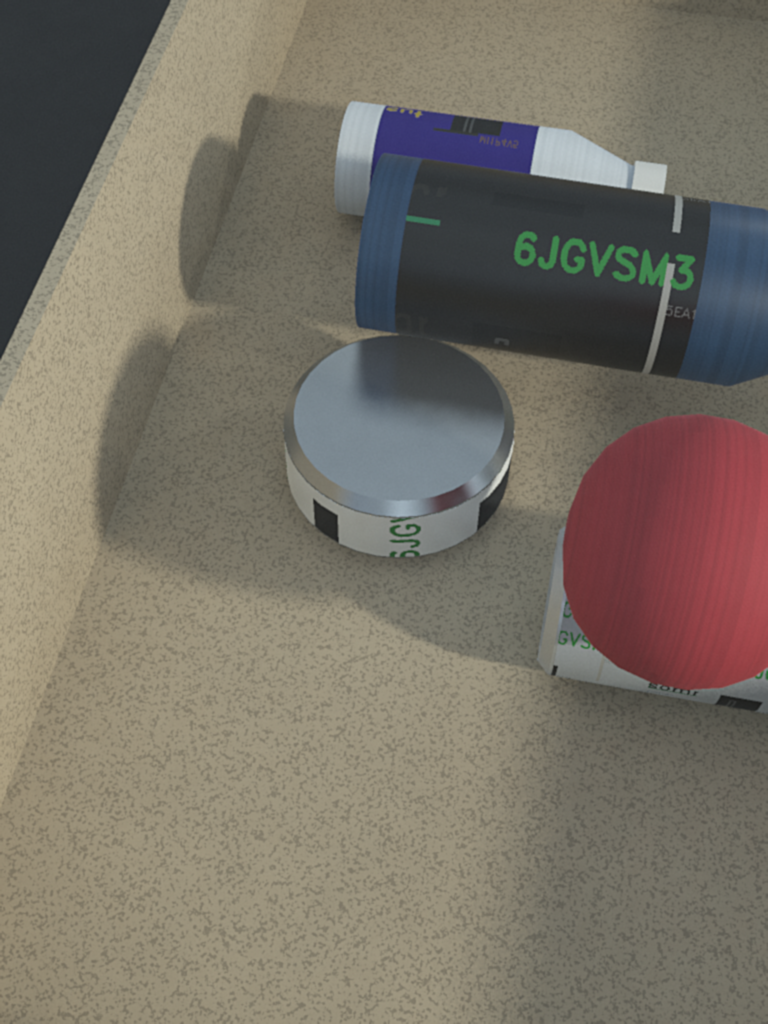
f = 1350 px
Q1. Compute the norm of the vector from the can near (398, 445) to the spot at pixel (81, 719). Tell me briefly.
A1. Somewhere around 14.6 cm.

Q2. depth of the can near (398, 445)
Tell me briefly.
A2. About 48.6 cm from the camera.

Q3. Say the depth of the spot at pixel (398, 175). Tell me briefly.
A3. 48.5 cm.

